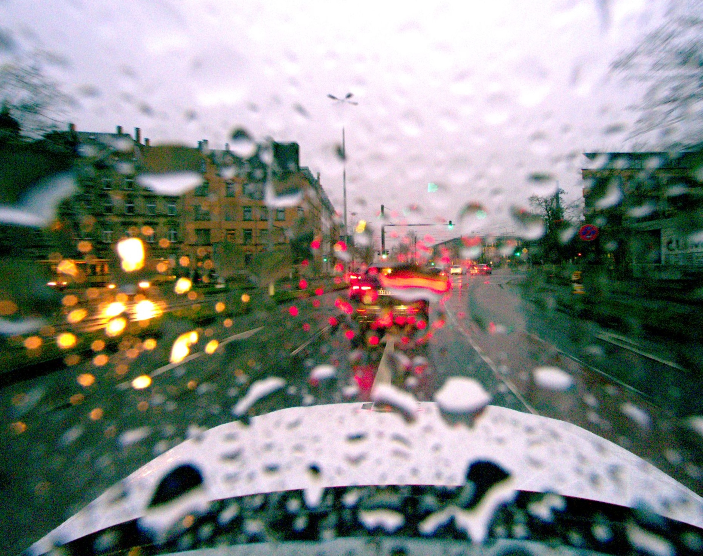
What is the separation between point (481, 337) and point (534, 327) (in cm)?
191

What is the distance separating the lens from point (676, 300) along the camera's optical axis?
12.2 m

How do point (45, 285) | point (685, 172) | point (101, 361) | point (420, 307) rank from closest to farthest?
1. point (101, 361)
2. point (420, 307)
3. point (685, 172)
4. point (45, 285)

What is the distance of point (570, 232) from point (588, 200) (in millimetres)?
1274

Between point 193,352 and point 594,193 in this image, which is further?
point 594,193

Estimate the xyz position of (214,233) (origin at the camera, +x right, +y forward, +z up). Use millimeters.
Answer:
(-19225, 53395, 6365)

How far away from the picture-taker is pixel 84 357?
6.52 metres

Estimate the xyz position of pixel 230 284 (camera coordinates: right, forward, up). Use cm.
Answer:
(-949, 3009, -50)

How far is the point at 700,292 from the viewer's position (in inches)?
443

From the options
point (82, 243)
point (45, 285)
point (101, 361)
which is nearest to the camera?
point (101, 361)

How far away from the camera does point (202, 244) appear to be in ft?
176

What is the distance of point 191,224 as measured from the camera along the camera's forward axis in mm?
53358

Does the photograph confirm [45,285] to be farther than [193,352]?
Yes

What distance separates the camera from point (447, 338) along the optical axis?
24.5ft

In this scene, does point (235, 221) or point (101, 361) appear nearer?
point (101, 361)

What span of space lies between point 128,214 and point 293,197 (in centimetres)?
4514

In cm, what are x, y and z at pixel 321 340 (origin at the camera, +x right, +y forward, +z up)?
(-59, 783, -130)

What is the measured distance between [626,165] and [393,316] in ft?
34.2

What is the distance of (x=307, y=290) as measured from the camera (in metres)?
20.1

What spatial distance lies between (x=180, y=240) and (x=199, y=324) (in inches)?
1905

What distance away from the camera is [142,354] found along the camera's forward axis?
6845 millimetres

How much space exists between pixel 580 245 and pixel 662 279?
13.7 feet

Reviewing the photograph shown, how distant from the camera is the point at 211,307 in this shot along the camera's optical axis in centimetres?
1249
